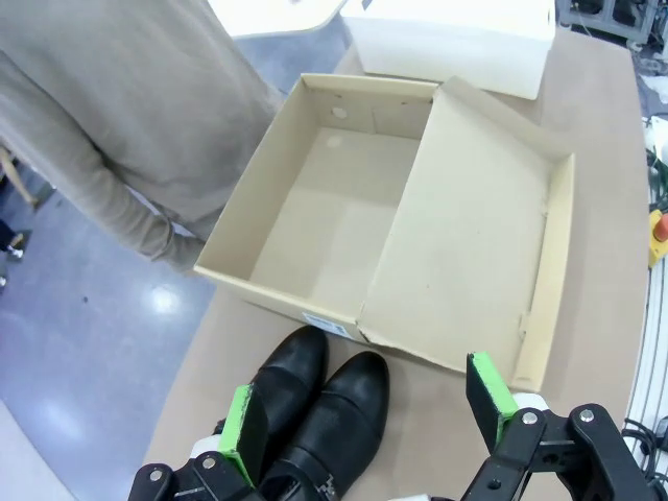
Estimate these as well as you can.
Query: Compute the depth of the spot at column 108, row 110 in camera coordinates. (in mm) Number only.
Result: 408
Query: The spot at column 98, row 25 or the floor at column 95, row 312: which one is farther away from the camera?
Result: floor at column 95, row 312
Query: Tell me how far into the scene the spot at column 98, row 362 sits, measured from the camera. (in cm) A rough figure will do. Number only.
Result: 155
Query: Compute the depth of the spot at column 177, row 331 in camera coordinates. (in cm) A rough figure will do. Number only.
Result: 151
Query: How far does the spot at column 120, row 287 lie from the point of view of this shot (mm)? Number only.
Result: 1676
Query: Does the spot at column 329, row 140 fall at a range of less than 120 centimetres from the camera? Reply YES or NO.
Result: YES
